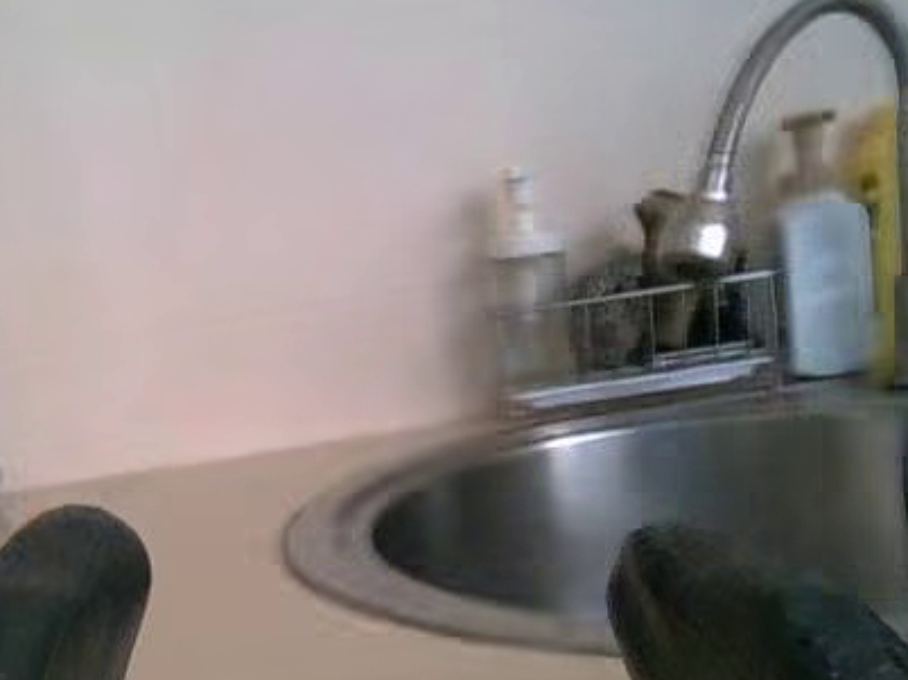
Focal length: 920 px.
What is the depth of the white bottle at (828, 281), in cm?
66.5
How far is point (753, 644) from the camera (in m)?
0.075
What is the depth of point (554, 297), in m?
0.690
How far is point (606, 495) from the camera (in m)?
0.642
